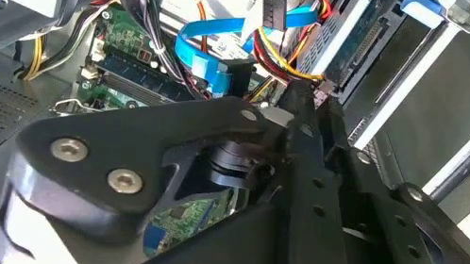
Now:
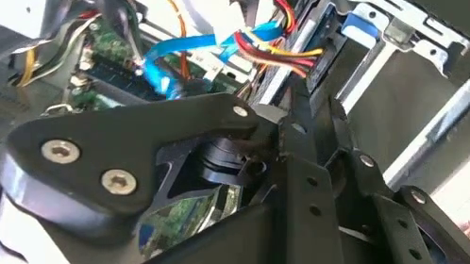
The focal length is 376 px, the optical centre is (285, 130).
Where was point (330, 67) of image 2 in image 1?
[382, 52]
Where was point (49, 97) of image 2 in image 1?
[57, 91]
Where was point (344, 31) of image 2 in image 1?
[404, 9]
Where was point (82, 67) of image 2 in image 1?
[94, 58]
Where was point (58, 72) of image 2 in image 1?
[67, 64]
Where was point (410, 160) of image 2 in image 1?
[469, 157]
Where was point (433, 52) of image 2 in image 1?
out of view
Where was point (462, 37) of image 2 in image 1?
out of view
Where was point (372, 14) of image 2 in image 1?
out of view
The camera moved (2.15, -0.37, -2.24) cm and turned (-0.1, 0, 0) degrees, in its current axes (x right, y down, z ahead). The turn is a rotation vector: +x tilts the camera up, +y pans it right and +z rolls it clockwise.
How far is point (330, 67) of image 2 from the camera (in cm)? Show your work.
Match in image 1: (382, 52)
Lens distortion: small
With the camera's turn undone = (382, 52) rotated by (0.1, 0, 0) degrees = (382, 51)
Disparity in x = 382 - 330 = 52 px
Pixels from centre = 382 - 285 = 97 px
Depth = (focal length × move right - pixels from centre × move ahead) / disparity = (376 × 2.15 - 97 × (-2.24)) / 52 = (808.4 - (-217.28)) / 52 = 1025.68 / 52 = 19.7 cm
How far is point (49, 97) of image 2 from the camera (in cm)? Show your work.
Match in image 1: (57, 91)
Lens distortion: small
With the camera's turn undone = (57, 91) rotated by (0.1, 0, 0) degrees = (57, 90)
Disparity in x = 57 - 49 = 8 px, too small to triangulate
Estimated depth ≈ 35.8 cm
